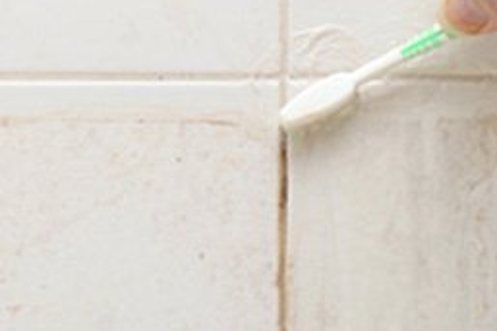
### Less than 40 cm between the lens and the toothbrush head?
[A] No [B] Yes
[A] No

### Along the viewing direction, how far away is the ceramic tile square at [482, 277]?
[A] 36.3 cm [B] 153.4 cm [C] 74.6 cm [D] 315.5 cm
[C] 74.6 cm

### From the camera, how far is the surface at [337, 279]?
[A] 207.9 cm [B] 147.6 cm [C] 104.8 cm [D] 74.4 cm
[D] 74.4 cm

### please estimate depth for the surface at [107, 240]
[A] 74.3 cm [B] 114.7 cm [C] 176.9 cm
[A] 74.3 cm

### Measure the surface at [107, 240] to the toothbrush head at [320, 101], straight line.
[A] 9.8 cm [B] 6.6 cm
[A] 9.8 cm

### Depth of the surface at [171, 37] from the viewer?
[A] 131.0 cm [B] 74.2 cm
[B] 74.2 cm

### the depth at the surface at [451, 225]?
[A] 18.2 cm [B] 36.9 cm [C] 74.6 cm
[C] 74.6 cm

